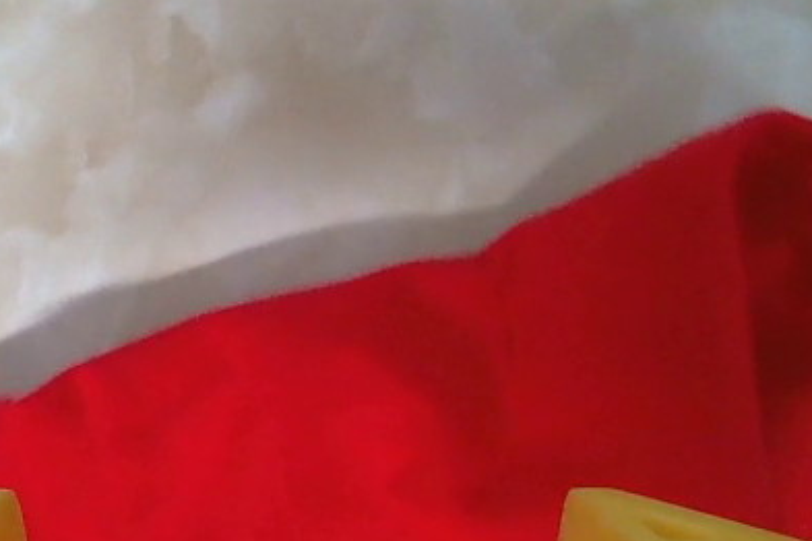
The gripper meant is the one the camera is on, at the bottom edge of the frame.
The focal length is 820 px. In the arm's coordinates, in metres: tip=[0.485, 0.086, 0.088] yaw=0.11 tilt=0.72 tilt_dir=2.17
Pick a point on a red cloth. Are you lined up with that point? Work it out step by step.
Red cloth: pixel (350, 442)
Going straight down, the gripper lands at: (419, 465)
Error right in the picture ≈ -0.014 m
Error up in the picture ≈ 0.004 m
Picture right, in the arm's axes = (cos(yaw), sin(yaw)) = (cos(0.11), sin(0.11)) = (0.994, 0.110)
Picture up, in the arm's axes = (-sin(yaw), cos(yaw)) = (-0.110, 0.994)
Move = error right × picture right + error up × picture up = -0.014 × (0.994, 0.110) + 0.004 × (-0.110, 0.994) = (-0.014, 0.002) m
Goal = tip + move = (0.485, 0.086) + (-0.014, 0.002) = (0.471, 0.088) m
Distance to move = √((-0.014)² + 0.002²) = 0.014 m
Lined up (within 0.02 m)? 0.014 < 0.02, so yes
